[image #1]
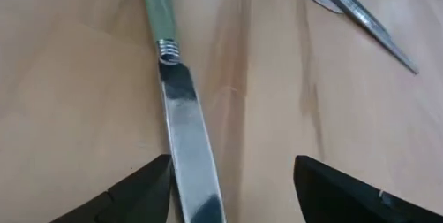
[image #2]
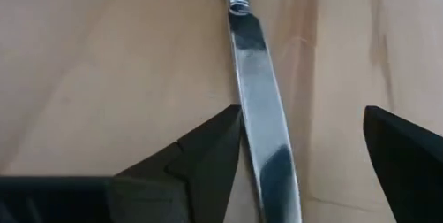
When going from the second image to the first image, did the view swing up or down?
up
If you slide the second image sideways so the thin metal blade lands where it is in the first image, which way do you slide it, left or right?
left
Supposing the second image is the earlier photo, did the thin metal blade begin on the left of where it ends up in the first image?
no
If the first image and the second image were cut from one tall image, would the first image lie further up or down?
up
